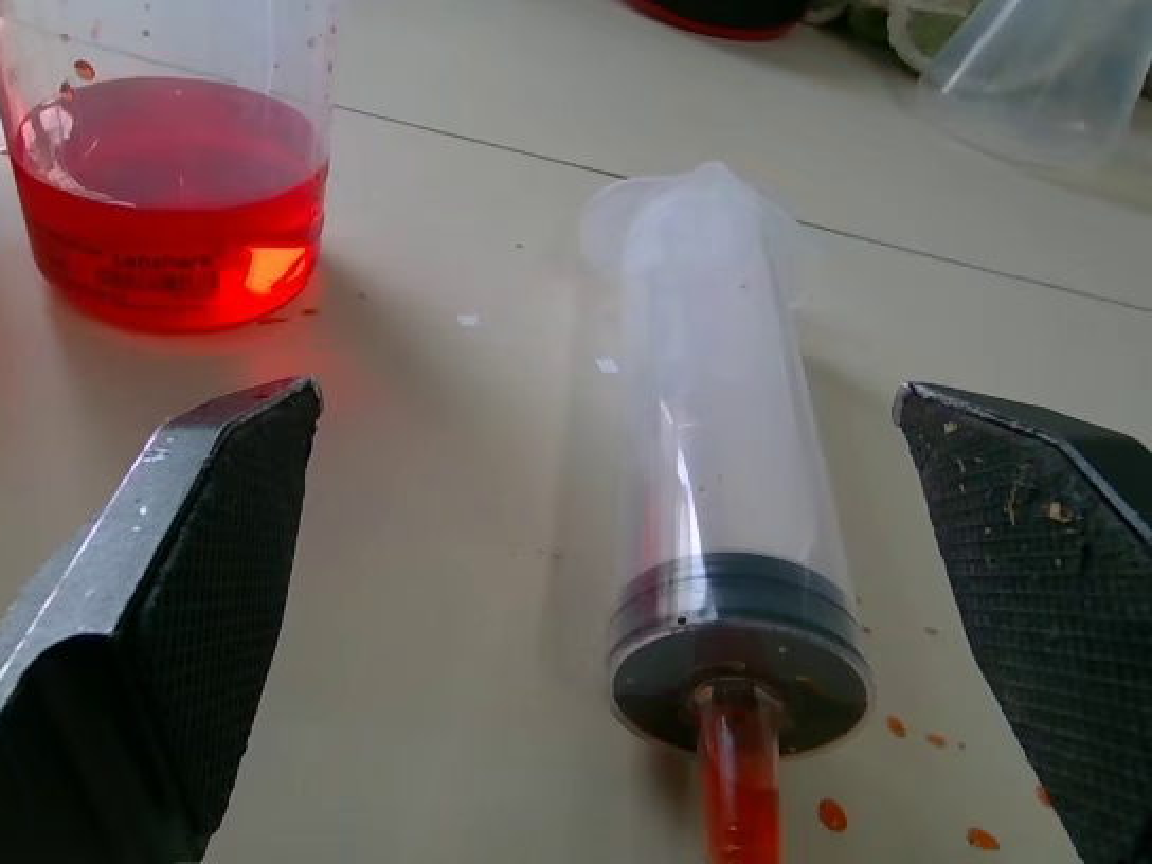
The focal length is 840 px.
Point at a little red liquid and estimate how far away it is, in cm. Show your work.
Location: (223, 244)
Edge pixels: (22, 204), (320, 204)
Size in pixels = 320 - 22 = 298 px
True size ≈ 6.0 cm
Distance from the camera = focal length × true size / size in pixels = 840 × 6.0 / 298 = 16.9 cm
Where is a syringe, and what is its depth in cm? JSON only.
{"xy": [735, 663], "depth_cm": 11.6}
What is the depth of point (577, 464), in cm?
17.3
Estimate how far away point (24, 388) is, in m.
0.166
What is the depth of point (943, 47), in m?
0.395
